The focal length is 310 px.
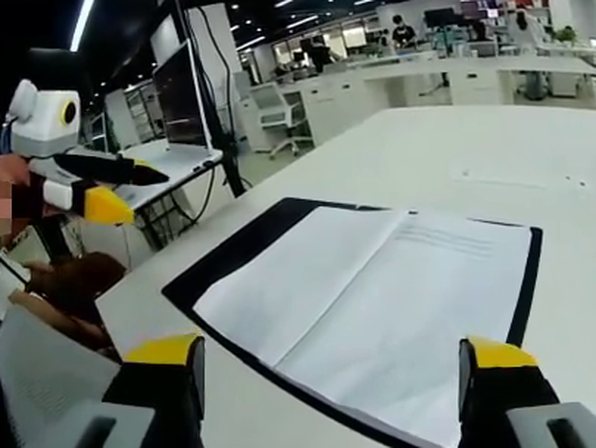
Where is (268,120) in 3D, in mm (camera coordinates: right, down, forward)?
(-343, -1158, 3351)

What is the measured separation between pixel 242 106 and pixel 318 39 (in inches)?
100.72

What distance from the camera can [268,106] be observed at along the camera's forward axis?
3309 mm

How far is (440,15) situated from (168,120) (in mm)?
5631

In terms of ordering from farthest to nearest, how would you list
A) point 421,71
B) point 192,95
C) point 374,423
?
1. point 421,71
2. point 192,95
3. point 374,423

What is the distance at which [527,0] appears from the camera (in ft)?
12.918

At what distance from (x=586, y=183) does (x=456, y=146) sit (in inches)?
12.88

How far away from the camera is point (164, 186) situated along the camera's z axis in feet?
1.885

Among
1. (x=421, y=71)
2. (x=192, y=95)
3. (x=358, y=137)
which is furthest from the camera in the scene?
(x=421, y=71)

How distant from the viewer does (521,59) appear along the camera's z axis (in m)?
1.910

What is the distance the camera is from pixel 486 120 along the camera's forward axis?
740mm

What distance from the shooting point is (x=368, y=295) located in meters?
0.330

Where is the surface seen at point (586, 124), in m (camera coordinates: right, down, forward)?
(0.773, -0.262, 0.535)

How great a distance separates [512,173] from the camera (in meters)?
0.460

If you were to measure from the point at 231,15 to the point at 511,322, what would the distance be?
19.736ft

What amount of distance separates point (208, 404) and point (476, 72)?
7.991 ft

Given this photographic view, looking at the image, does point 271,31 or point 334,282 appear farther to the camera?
point 271,31

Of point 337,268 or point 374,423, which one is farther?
point 337,268

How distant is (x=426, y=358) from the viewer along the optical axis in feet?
0.768

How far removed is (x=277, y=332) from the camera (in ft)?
1.064

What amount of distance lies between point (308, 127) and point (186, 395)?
11.541 feet

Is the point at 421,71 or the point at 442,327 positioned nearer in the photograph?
the point at 442,327

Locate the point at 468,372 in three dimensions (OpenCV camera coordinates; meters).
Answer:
(0.045, 0.041, 0.068)
